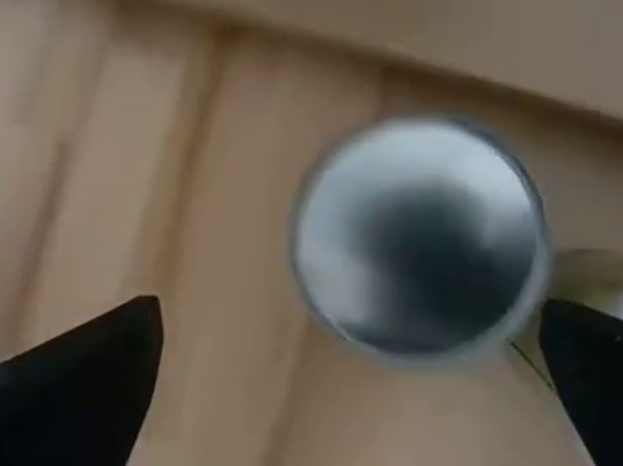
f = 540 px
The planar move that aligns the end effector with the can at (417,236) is 1.7cm right and 0.7cm up.
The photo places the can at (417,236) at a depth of 14.0cm.
